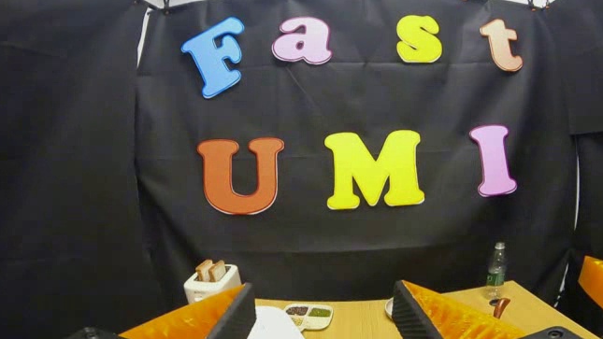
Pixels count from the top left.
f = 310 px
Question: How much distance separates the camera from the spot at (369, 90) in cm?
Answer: Its depth is about 97.1 centimeters.

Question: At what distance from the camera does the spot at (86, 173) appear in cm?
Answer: It's 77.4 centimeters away.

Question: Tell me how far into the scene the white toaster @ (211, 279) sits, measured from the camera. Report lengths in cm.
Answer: It's 75.2 centimeters away.

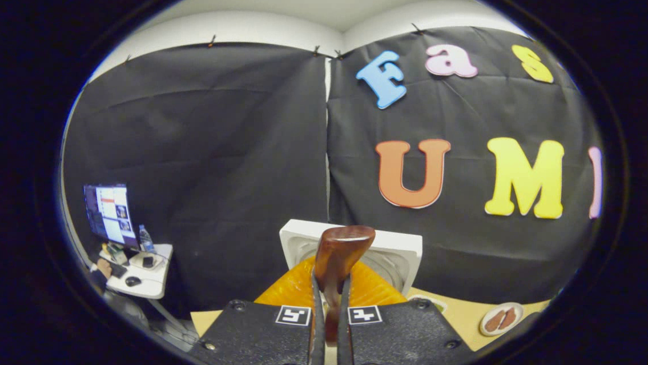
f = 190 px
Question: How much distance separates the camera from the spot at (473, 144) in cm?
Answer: Its depth is about 48.9 centimeters.

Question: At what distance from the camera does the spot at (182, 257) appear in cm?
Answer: It's 76.0 centimeters away.

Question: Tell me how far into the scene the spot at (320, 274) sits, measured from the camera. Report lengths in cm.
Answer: It's 10.0 centimeters away.

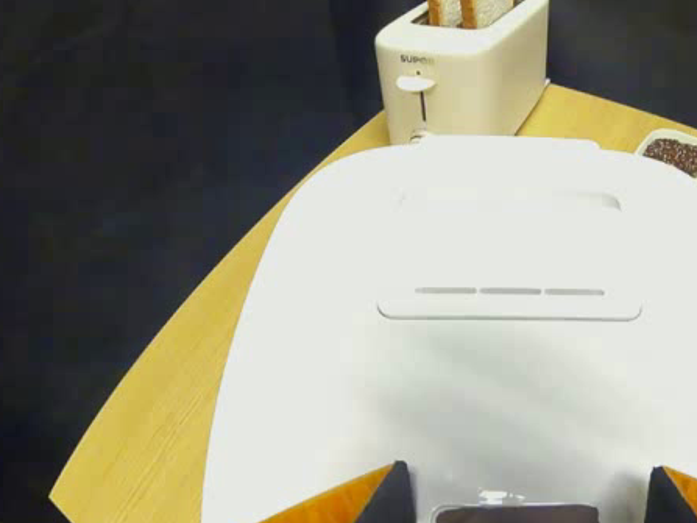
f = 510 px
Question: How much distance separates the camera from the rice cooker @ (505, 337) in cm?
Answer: Its depth is about 17.0 centimeters.

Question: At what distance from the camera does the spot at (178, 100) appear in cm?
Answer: It's 66.5 centimeters away.

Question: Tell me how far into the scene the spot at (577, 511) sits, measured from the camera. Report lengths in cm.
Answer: It's 12.3 centimeters away.

